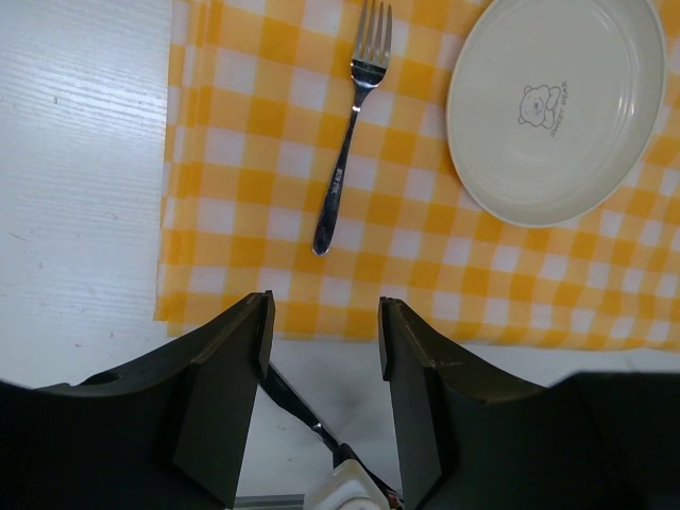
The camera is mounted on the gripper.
Which one is closer up, the fork at 341,160 or the spot at 290,476? Answer: The fork at 341,160.
At what distance from the camera does the spot at 244,290 appear? I need it in centimetres. A rough figure will do. Answer: 32 cm.
Guess how far the spot at 7,197 is from the lens. I need it in centimetres. A rough figure will do. Answer: 28 cm.
Along the viewing direction, how far away is the spot at 140,198? I need it in centimetres. A rough figure will do. Answer: 30 cm.
What's the range from the camera to the spot at 316,298? I need it in centimetres. A rough figure will do. Answer: 34 cm.
